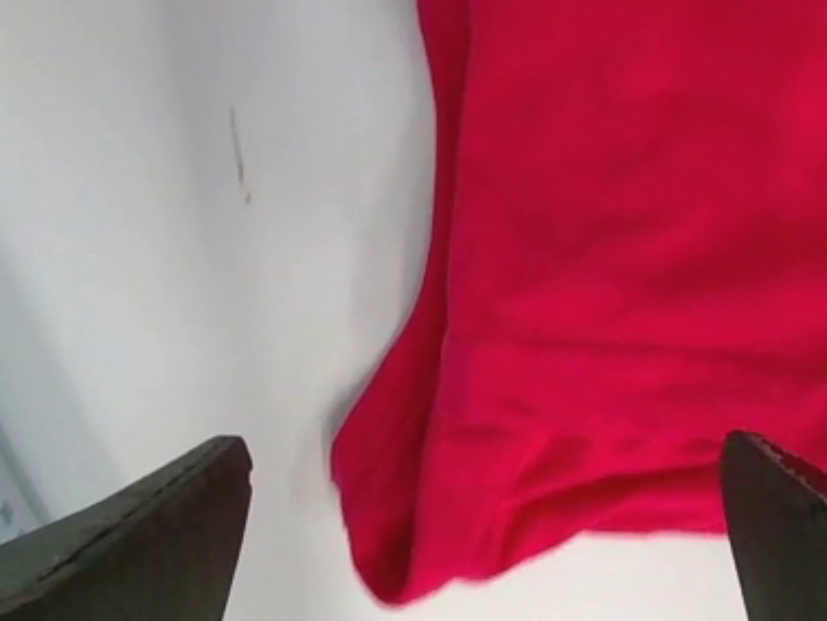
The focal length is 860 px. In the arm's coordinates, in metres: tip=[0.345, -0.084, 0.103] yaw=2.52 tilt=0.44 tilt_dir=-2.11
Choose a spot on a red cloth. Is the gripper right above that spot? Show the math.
Red cloth: pixel (814, 97)
Going straight down, the gripper lands at: (494, 302)
Gap right in the image ≈ 0.070 m
Gap up in the image ≈ 0.050 m
Image right, in the arm's axes = (cos(yaw), sin(yaw)) = (cos(2.52), sin(2.52)) = (-0.813, 0.582)
Image up, in the arm's axes = (-sin(yaw), cos(yaw)) = (-0.582, -0.813)
Move = gap right × image right + gap up × image up = 0.070 × (-0.813, 0.582) + 0.050 × (-0.582, -0.813) = (-0.086, 0.000) m
New position = tip + move = (0.345, -0.084) + (-0.086, 0.000) = (0.259, -0.084) m
Distance to move = √((-0.086)² + 0.000²) = 0.086 m
Lined up (within 0.02 m)? 0.086 ≥ 0.02, so no
